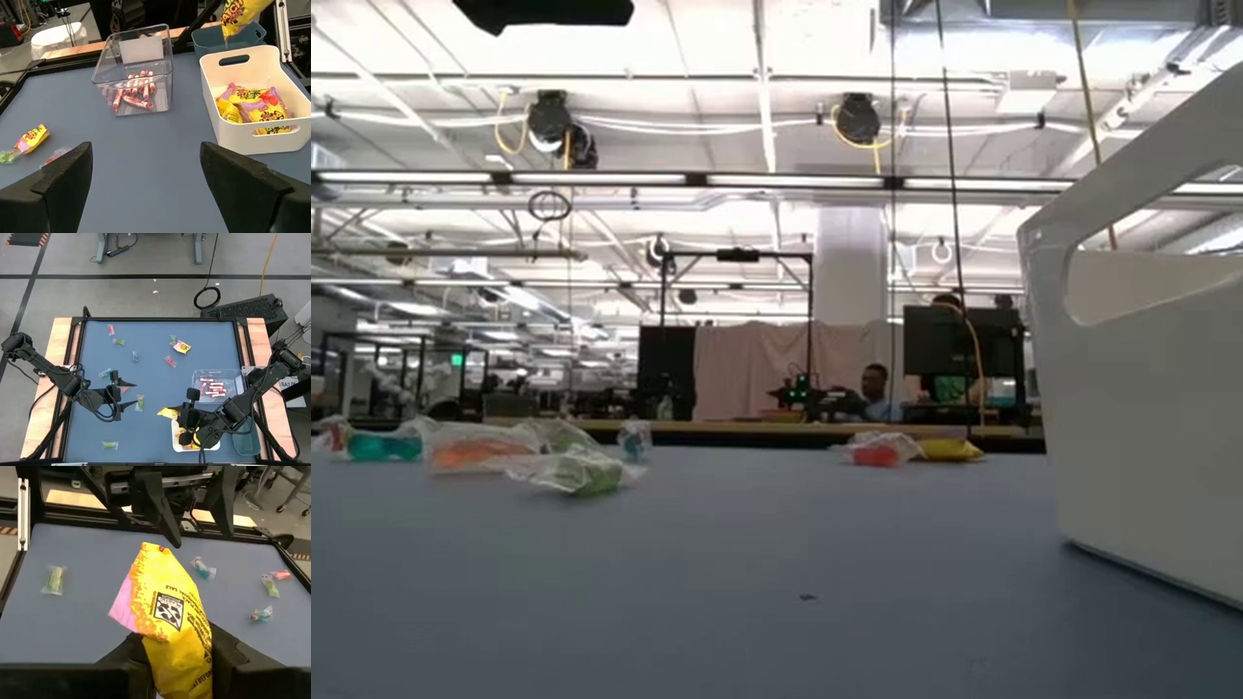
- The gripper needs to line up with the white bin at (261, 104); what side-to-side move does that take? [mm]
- Right by 211 mm.
